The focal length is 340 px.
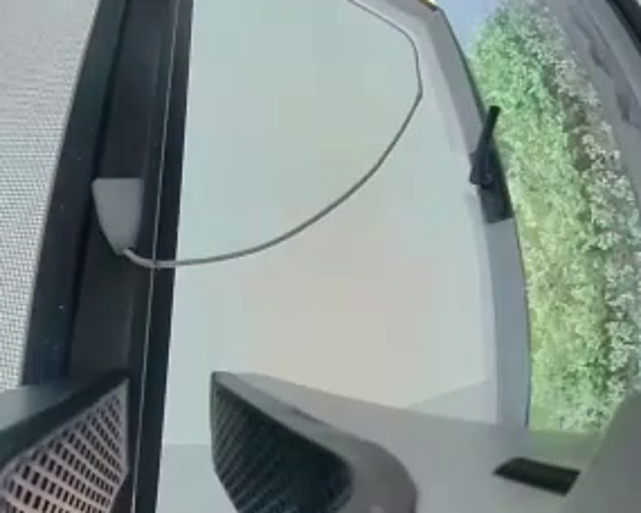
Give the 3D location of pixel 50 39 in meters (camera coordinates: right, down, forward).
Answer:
(-0.238, -0.209, 0.208)

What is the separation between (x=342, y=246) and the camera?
378 millimetres

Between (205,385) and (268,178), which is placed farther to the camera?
(268,178)

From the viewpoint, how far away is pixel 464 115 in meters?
0.619

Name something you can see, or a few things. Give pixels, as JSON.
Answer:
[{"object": "bar", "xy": [136, 149]}]

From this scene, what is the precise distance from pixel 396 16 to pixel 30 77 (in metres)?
0.659

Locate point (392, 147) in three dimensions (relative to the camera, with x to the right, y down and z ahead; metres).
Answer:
(0.103, -0.144, 0.475)

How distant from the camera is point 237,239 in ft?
0.984

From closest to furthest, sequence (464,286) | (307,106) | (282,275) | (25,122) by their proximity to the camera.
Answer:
(25,122) < (282,275) < (307,106) < (464,286)

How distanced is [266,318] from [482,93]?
59.2cm

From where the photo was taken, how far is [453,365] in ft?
1.538

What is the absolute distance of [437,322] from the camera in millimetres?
460

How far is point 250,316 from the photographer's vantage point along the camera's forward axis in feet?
0.968

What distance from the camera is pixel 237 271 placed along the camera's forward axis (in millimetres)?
294

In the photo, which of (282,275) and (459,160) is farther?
(459,160)

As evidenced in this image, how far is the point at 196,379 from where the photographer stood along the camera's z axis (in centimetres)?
25.4

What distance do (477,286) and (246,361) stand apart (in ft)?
1.285

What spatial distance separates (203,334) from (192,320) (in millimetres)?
15
